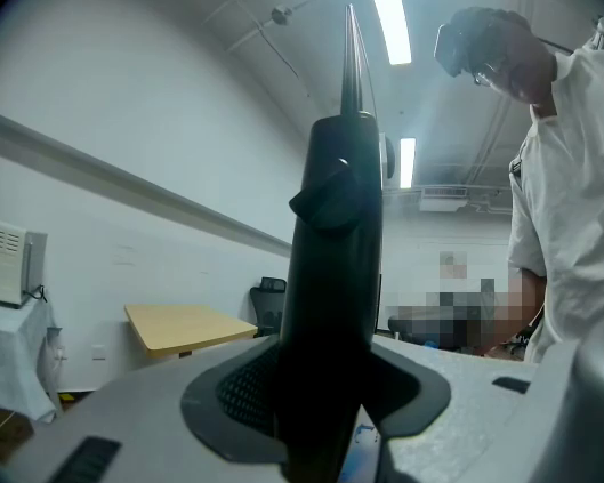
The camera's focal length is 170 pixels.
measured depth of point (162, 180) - 3.3 ft
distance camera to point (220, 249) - 4.9 ft
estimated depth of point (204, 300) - 4.4 ft
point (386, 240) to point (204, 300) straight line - 12.9 ft
